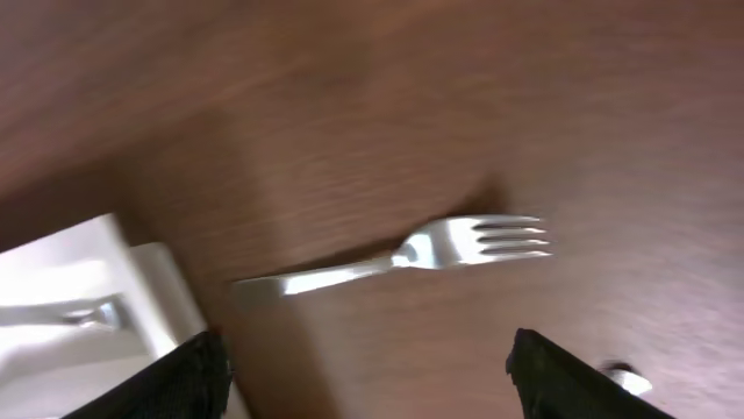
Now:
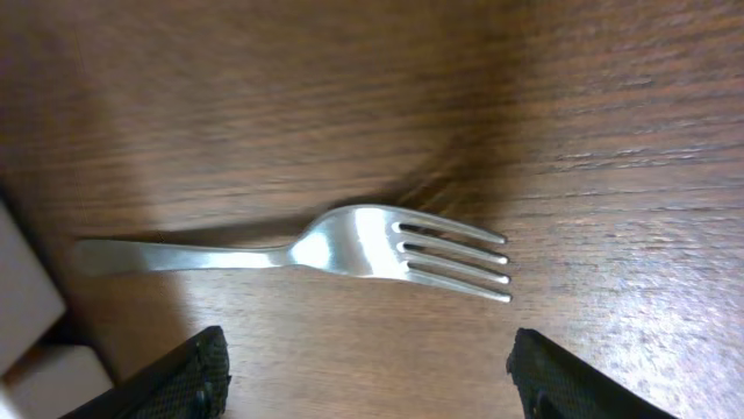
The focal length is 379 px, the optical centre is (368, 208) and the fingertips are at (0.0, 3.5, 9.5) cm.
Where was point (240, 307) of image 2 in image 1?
[356, 311]
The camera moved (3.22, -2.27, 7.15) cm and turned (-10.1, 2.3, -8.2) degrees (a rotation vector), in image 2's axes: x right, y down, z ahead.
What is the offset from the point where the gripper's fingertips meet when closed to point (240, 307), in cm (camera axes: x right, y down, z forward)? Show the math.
Match in image 1: (356, 311)
Lens distortion: small
Corrected for the turn = (356, 311) rotated by (10.1, -2.3, 8.2) degrees = (332, 239)
Parallax in x = 332 - 240 = 92 px
Pixels from centre = 332 - 368 = -36 px
Depth = (focal length * move right - pixels from centre * move ahead) / parallax = (379 * 3.22 - (-36) * 7.15) / 92 = (1220.38 - (-257.4)) / 92 = 1477.78 / 92 = 16.1 cm
Right of the camera = (x - centre x) * depth / focal length = (240 - 368) * 16.1 / 379 = -5.4 cm
Down from the camera = (y - centre y) * depth / focal length = (307 - 208) * 16.1 / 379 = 4.2 cm
From the fingertips = (right, down, depth) - fingertips = (-5.4, 4.2, 16.1) - (0.0, 3.5, 9.5) = (-5.4, 0.7, 6.6) cm
Would closing now pinch that exact spot? no
